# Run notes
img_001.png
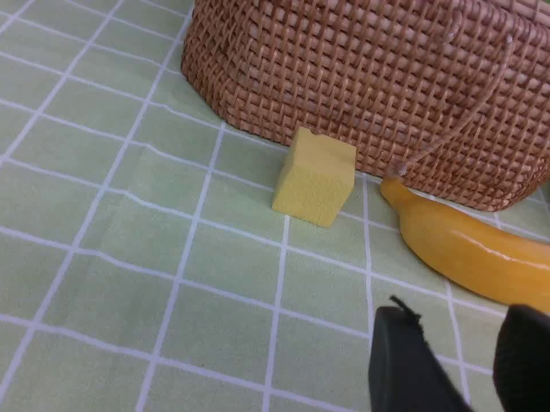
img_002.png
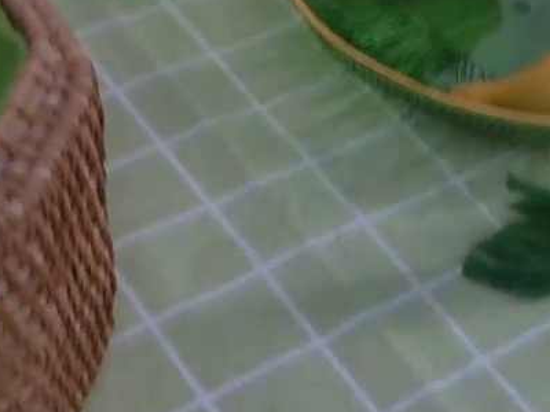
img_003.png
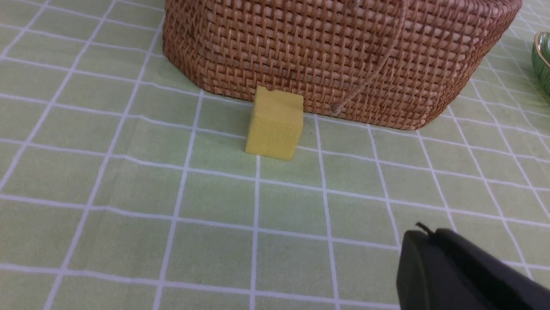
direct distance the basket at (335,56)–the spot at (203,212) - 145 millimeters
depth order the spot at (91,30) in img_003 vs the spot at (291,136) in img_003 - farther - the spot at (91,30) in img_003
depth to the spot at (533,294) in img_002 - 477 millimeters
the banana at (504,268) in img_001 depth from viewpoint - 269 millimeters
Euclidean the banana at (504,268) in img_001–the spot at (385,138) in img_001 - 96 millimeters
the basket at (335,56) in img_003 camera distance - 279 millimeters
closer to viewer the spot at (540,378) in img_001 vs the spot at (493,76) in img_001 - the spot at (540,378) in img_001
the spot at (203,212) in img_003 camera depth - 230 millimeters
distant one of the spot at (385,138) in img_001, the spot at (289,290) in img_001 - the spot at (385,138) in img_001
